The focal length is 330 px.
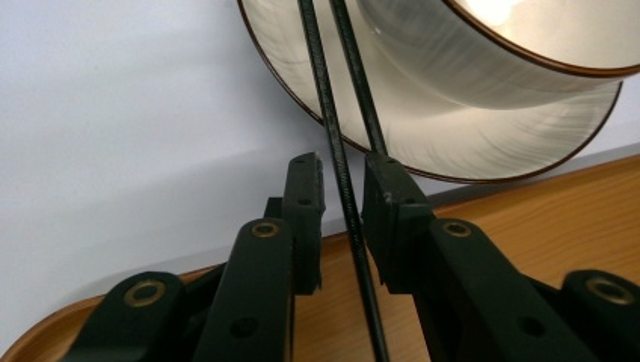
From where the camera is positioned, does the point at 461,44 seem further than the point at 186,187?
No

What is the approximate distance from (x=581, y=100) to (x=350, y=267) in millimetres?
126

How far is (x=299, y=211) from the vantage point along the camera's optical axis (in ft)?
0.249

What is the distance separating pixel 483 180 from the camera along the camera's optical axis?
4.69 inches

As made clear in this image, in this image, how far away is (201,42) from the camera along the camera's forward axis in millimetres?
140

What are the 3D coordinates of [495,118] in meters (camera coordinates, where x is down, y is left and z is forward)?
(-0.029, -0.083, 0.152)

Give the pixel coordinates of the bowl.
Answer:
[529,23]

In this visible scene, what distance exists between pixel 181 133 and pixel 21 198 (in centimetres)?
5.7

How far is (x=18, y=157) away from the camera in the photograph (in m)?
0.113

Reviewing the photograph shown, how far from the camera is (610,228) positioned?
0.518ft

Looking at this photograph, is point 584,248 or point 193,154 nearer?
point 193,154

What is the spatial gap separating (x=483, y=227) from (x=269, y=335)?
12.6 centimetres

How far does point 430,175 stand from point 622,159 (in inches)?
4.52

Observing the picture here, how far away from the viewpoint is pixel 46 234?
11.3 centimetres

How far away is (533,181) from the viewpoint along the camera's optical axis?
14.6 centimetres

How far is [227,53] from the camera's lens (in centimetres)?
14.1

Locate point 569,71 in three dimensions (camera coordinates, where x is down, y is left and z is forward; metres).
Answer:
(-0.028, -0.066, 0.085)
